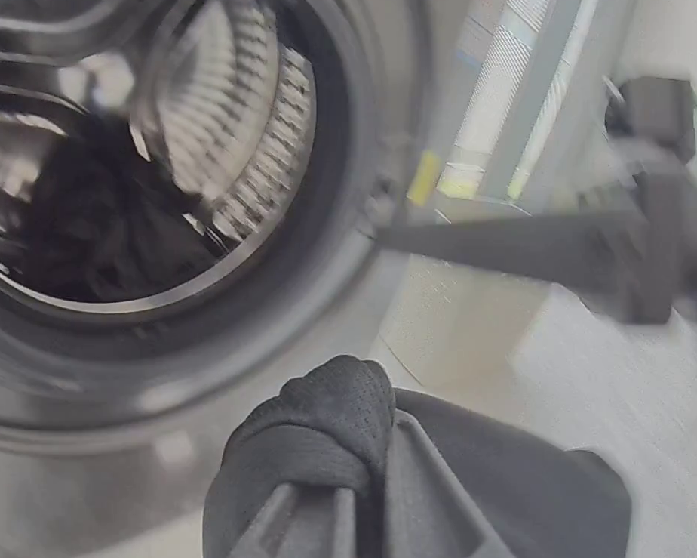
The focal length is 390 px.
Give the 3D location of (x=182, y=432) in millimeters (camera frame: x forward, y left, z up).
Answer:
(356, 156, -150)

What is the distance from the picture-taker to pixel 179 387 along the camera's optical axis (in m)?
0.32

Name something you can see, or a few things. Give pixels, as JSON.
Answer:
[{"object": "black garment", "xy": [317, 435]}]

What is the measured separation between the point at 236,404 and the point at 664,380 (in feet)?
4.66

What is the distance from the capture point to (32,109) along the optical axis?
0.34 metres

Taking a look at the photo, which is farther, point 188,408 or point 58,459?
point 188,408

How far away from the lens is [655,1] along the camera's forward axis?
1401mm

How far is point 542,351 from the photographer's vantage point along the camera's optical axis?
109.8 centimetres

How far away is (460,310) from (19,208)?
72.1 centimetres

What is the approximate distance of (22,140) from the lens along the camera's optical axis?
355 millimetres

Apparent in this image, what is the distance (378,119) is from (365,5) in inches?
3.82

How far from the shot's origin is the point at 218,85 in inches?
19.09

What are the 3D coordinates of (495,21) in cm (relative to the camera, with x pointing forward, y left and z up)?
(31.9, -14.8, 25.0)

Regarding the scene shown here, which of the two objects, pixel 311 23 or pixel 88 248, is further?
pixel 88 248

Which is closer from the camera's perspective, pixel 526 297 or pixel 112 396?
pixel 112 396

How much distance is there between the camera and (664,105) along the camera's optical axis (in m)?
0.12

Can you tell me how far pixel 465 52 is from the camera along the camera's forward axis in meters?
0.32

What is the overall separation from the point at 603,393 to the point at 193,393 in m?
1.10
